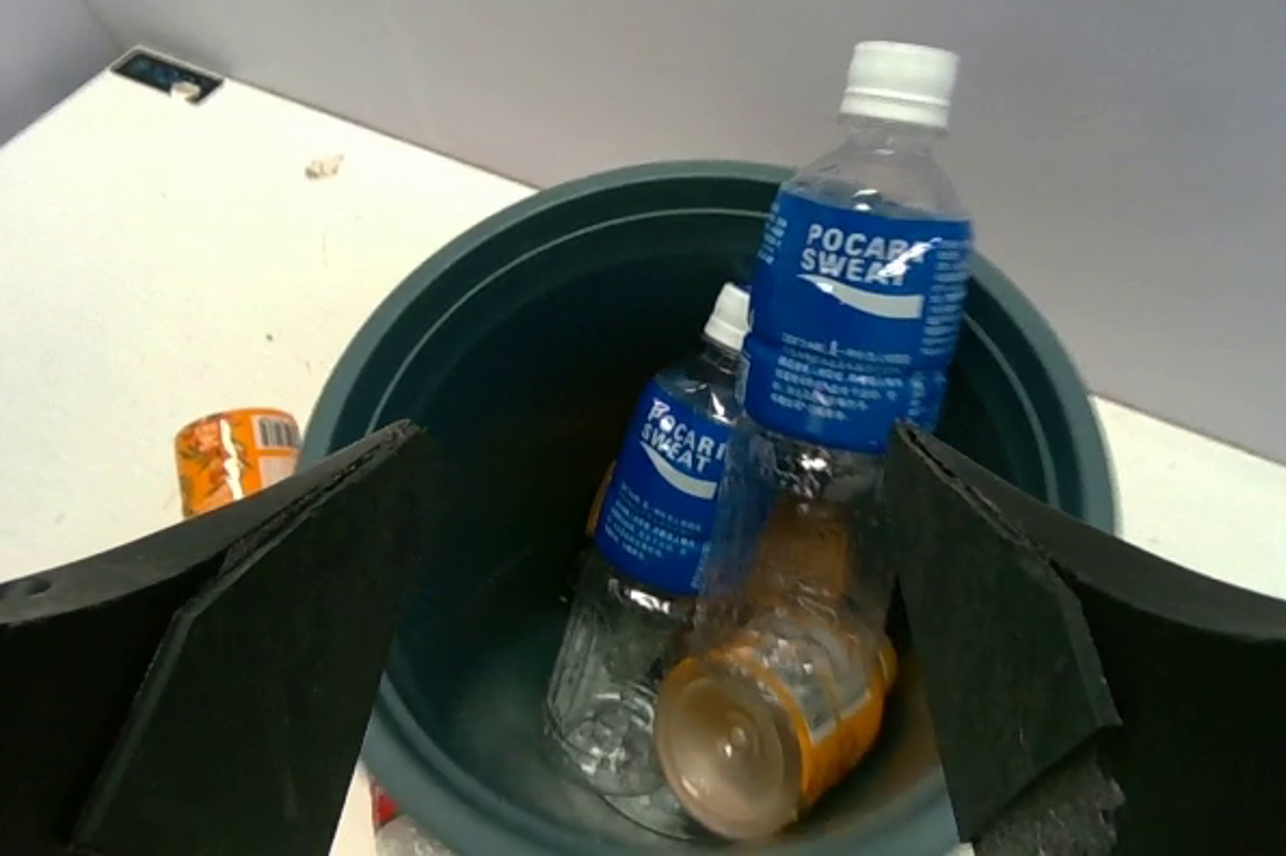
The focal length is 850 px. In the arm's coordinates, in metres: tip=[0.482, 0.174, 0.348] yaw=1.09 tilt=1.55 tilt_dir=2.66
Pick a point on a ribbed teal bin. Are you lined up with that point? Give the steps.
Ribbed teal bin: at (521, 342)
Going straight down, the gripper lands at: (691, 723)
Gap right in the image ≈ -0.059 m
Gap up in the image ≈ 0.111 m
Image right, in the arm's axes = (cos(yaw), sin(yaw)) = (cos(1.09), sin(1.09)) = (0.462, 0.887)
Image up, in the arm's axes = (-sin(yaw), cos(yaw)) = (-0.887, 0.462)
Move = gap right × image right + gap up × image up = -0.059 × (0.462, 0.887) + 0.111 × (-0.887, 0.462) = (-0.126, -0.001) m
Goal = tip + move = (0.482, 0.174) + (-0.126, -0.001) = (0.356, 0.173) m
Distance to move = √((-0.126)² + (-0.001)²) = 0.126 m
Lined up (within 0.02 m)? 0.126 ≥ 0.02, so no
